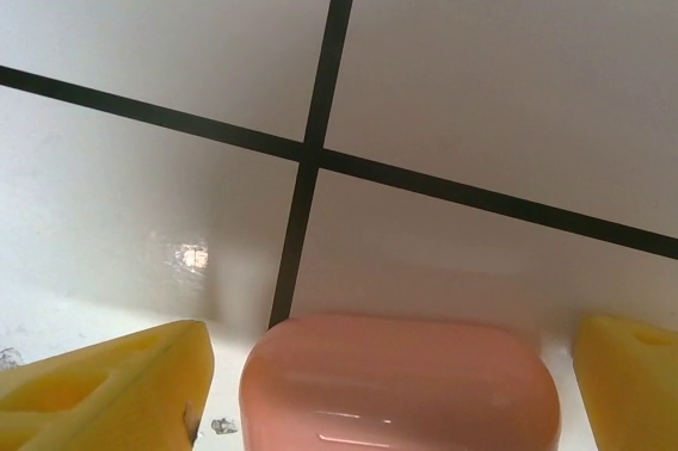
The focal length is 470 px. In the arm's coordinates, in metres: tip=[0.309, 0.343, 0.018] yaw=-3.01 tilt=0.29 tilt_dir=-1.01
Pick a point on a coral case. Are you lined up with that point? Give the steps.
Coral case: pixel (400, 403)
Going straight down, the gripper lands at: (392, 343)
Gap right in the image ≈ 0.002 m
Gap up in the image ≈ -0.004 m
Image right, in the arm's axes = (cos(yaw), sin(yaw)) = (cos(-3.01), sin(-3.01)) = (-0.991, -0.131)
Image up, in the arm's axes = (-sin(yaw), cos(yaw)) = (0.131, -0.991)
Move = gap right * image right + gap up * image up = 0.002 * (-0.991, -0.131) + (-0.004) * (0.131, -0.991) = (-0.003, 0.004) m
Goal = tip + move = (0.309, 0.343) + (-0.003, 0.004) = (0.306, 0.347) m
Length of the move = sqrt((-0.003)^2 + 0.004^2) = 0.005 m
Lined up (within 0.02 m)? 0.005 < 0.02, so yes
